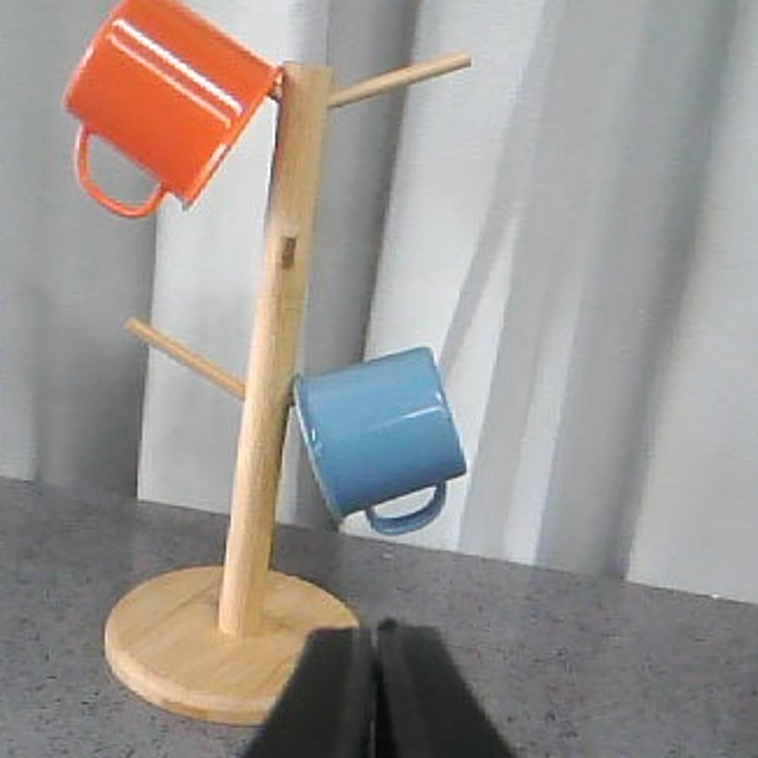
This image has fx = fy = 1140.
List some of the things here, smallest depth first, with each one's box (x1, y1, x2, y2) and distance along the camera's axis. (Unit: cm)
1. blue mug: [294, 348, 466, 536], 51.7 cm
2. wooden mug tree: [105, 54, 469, 723], 56.5 cm

